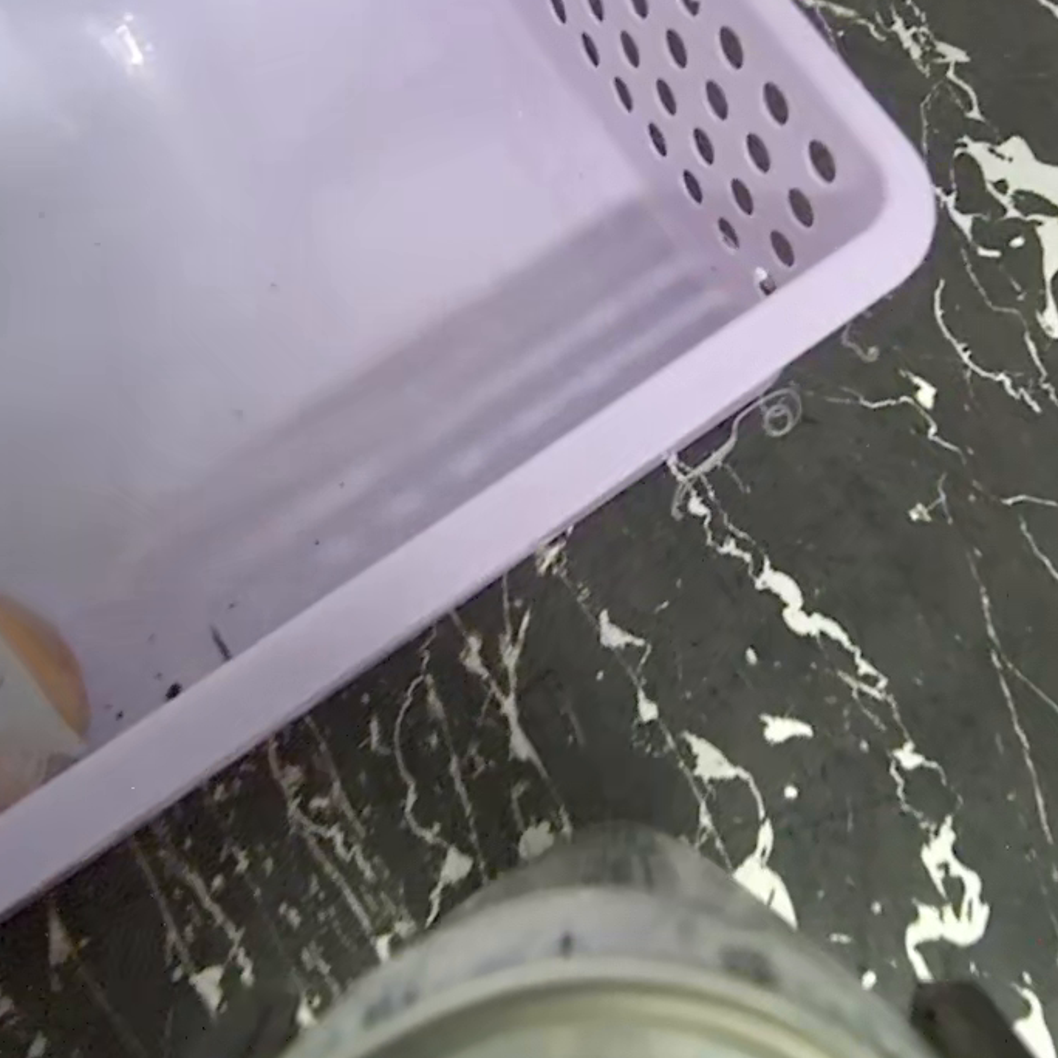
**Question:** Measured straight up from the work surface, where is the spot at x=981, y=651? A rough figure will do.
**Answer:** 0in

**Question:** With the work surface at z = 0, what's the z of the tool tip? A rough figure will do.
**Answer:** 5in

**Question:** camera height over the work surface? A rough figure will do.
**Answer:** 9in

